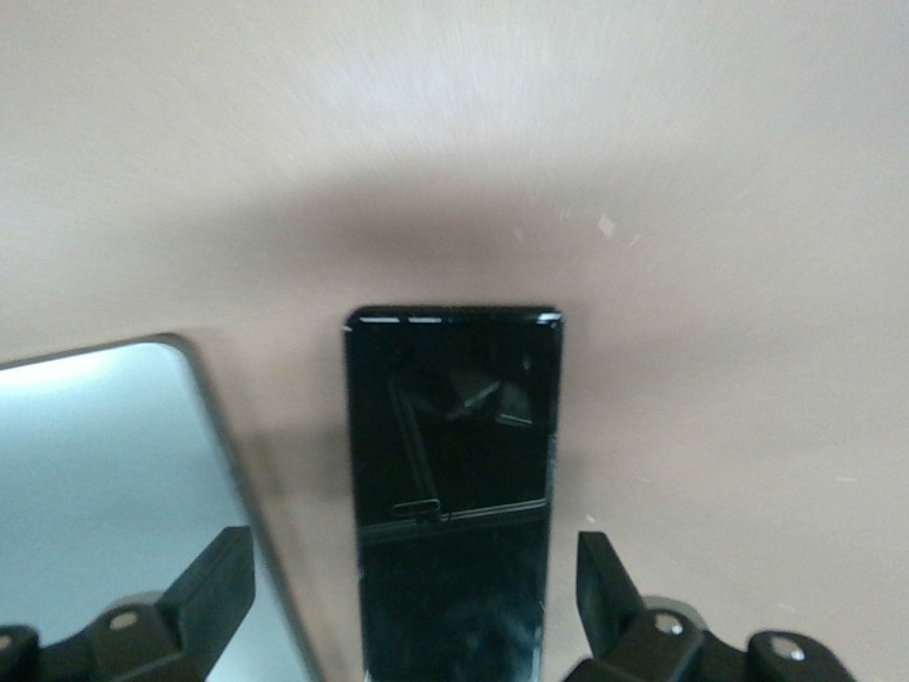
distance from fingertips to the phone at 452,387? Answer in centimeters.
4.9 centimetres.

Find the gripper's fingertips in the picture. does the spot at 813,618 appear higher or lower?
Lower.

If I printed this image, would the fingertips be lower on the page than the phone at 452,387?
Yes.

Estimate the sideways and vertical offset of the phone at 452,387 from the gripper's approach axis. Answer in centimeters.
Right by 0.9 centimetres, up by 4.3 centimetres.

